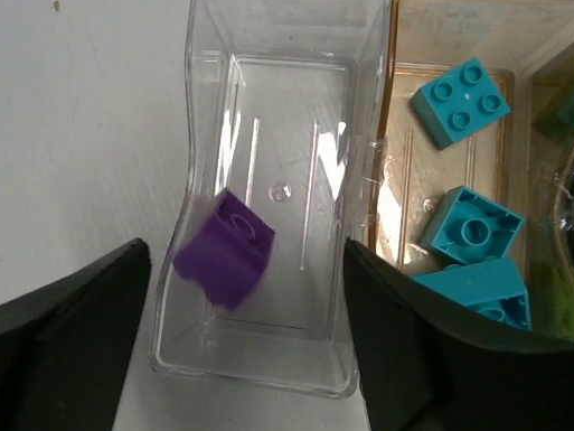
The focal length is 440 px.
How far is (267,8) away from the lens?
18.9cm

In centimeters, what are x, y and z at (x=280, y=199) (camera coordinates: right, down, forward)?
(-0.4, -0.8, 23.4)

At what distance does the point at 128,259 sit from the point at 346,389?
0.094 metres

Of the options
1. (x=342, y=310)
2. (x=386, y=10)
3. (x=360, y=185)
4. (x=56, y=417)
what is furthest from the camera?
(x=342, y=310)

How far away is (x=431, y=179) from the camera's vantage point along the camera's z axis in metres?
0.231

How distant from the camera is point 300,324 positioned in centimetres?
23.1

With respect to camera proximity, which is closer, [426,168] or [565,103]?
[565,103]

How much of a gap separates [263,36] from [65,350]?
0.180 m

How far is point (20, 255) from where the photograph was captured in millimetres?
238

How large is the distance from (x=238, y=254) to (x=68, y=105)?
146mm

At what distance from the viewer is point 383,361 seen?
10.7cm

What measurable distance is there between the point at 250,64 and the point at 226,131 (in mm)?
39

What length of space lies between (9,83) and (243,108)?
0.456 feet

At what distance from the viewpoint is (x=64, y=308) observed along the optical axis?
87 millimetres

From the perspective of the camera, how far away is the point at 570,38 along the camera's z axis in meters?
0.184

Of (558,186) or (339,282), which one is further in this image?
(339,282)

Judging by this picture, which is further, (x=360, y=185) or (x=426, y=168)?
(x=426, y=168)

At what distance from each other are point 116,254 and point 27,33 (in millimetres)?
197

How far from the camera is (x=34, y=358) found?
0.076 meters

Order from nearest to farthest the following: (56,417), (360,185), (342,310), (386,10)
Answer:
(56,417), (386,10), (360,185), (342,310)

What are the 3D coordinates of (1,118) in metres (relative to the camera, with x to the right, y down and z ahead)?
(-0.165, -0.056, 0.242)

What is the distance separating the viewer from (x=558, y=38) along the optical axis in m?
0.188

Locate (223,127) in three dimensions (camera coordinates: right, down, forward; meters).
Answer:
(-0.035, -0.048, 0.237)
